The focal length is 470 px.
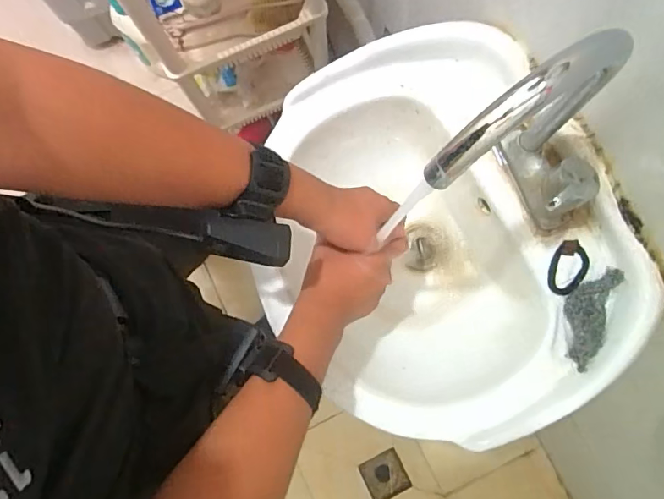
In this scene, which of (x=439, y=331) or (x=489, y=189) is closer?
(x=489, y=189)

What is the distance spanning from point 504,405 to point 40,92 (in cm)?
50.0

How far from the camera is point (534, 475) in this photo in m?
1.16

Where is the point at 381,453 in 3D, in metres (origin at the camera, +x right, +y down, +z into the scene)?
(0.125, 0.517, 1.204)

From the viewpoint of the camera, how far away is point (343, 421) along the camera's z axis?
1192mm

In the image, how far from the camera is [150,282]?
42.2 cm

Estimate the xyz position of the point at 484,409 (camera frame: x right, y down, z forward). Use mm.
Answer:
(166, 175, 515)

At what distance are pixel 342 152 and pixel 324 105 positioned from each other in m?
0.07

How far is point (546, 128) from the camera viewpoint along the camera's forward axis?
1.538 ft

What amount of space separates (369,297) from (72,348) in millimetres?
279

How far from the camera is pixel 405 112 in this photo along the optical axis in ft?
1.94

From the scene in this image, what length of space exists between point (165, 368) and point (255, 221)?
138 millimetres

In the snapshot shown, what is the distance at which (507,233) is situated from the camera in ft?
1.81

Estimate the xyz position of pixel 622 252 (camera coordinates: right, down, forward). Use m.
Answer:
(0.319, 0.003, 0.514)

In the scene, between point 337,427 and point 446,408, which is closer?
point 446,408

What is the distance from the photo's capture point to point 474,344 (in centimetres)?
57.6

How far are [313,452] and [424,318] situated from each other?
0.72 m

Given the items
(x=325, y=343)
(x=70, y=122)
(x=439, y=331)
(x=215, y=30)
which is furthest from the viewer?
(x=215, y=30)

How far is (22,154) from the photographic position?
268mm

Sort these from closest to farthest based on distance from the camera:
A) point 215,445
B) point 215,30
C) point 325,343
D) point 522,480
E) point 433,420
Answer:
1. point 215,445
2. point 325,343
3. point 433,420
4. point 215,30
5. point 522,480

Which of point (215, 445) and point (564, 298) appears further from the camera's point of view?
point (564, 298)

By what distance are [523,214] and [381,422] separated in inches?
11.10

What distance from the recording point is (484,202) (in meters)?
0.57
